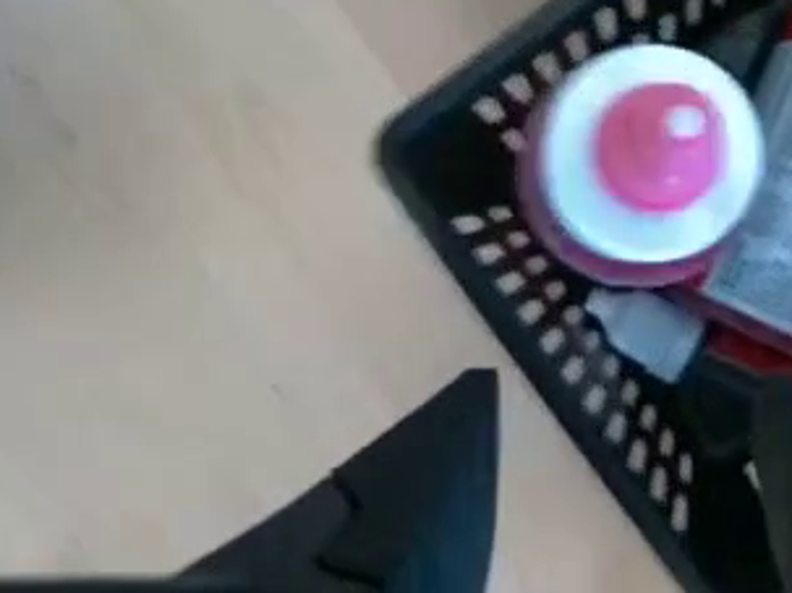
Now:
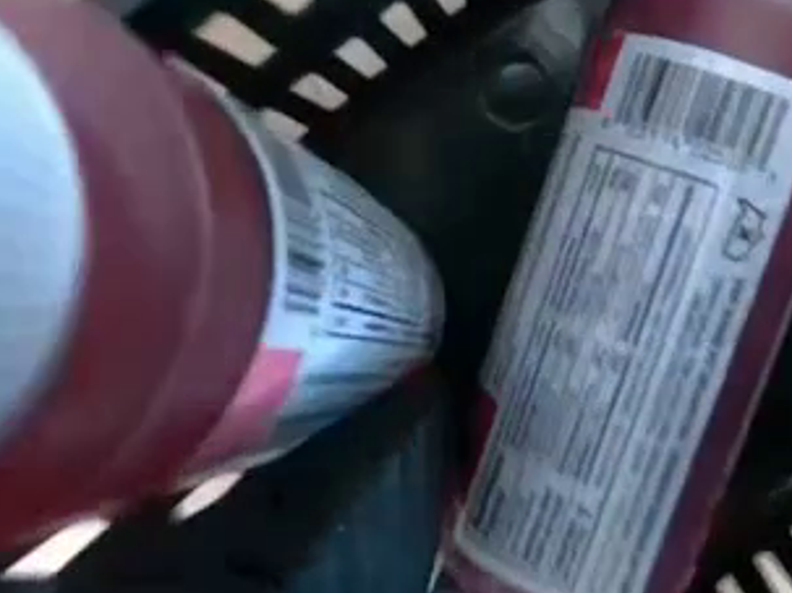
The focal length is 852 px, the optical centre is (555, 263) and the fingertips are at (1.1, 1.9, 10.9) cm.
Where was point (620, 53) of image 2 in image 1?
out of view
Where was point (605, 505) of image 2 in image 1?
out of view
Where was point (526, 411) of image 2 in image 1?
[764, 214]
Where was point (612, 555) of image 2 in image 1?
out of view
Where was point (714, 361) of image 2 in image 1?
out of view
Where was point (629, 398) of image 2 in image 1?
out of view
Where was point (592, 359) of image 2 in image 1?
out of view
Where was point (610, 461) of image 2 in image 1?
out of view
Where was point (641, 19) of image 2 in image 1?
out of view
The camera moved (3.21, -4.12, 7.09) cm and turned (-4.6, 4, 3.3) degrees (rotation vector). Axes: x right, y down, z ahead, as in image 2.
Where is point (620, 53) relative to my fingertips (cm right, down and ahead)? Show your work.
In image 1: out of view, so can't triangulate
Depth by eye ≈ 9.1 cm
Right of the camera = (x - centre x) · depth / focal length = (620 - 555) · 9.1 / 852 = 0.7 cm
Down from the camera = (y - centre y) · depth / focal length = (53 - 263) · 9.1 / 852 = -2.2 cm
Offset = (right, down, depth) - fingertips = (0.7, -2.2, 9.1) - (1.1, 1.9, 10.9) = (-0.4, -4.1, -1.8) cm
Between the fingers? no
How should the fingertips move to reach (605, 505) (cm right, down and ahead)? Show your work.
In image 1: out of view, so can't triangulate
Depth by eye ≈ 9.1 cm
Right of the camera = (x - centre x) · depth / focal length = (605 - 555) · 9.1 / 852 = 0.5 cm
Down from the camera = (y - centre y) · depth / focal length = (505 - 263) · 9.1 / 852 = 2.6 cm
Offset = (right, down, depth) - fingertips = (0.5, 2.6, 9.1) - (1.1, 1.9, 10.9) = (-0.6, 0.7, -1.8) cm
Between the fingers? yes
